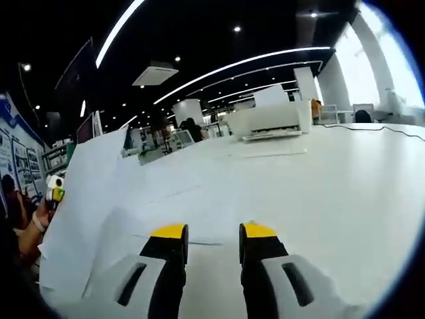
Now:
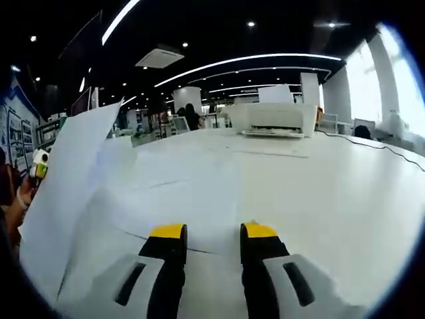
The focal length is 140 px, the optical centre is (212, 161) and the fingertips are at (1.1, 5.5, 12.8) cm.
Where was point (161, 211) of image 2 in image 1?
[172, 218]
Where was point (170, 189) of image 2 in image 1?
[179, 199]
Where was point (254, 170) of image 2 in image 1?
[253, 172]
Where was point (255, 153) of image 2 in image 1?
[256, 157]
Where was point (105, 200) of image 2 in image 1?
[121, 214]
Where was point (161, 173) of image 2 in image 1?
[170, 185]
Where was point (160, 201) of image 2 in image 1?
[170, 210]
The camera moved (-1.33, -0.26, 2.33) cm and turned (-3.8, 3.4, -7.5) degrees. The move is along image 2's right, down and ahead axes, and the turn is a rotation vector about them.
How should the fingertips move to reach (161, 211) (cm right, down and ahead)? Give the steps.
In image 1: (172, 218)
Lens distortion: small
With the camera's turn undone = (172, 218) rotated by (3.8, -3.4, 7.5) degrees = (157, 202)
Shift in y = 202 - 211 = -9 px, too small to triangulate
Depth by eye ~ 15.5 cm
Right of the camera ~ -6.2 cm
Down from the camera ~ 6.1 cm
From the fingertips = (right, down, depth) - fingertips = (-6.2, 6.1, 15.5) - (1.1, 5.5, 12.8) = (-7.3, 0.6, 2.7) cm
Between the fingers? no
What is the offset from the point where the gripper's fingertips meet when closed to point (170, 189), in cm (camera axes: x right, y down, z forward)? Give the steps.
In image 1: (179, 199)
Lens distortion: small
With the camera's turn undone = (179, 199) rotated by (3.8, -3.4, 7.5) degrees = (167, 185)
Shift in y = 185 - 189 = -4 px, too small to triangulate
Depth by eye ~ 20.8 cm
Right of the camera ~ -6.5 cm
Down from the camera ~ 4.3 cm
From the fingertips = (right, down, depth) - fingertips = (-6.5, 4.3, 20.8) - (1.1, 5.5, 12.8) = (-7.6, -1.2, 8.0) cm
Between the fingers? no
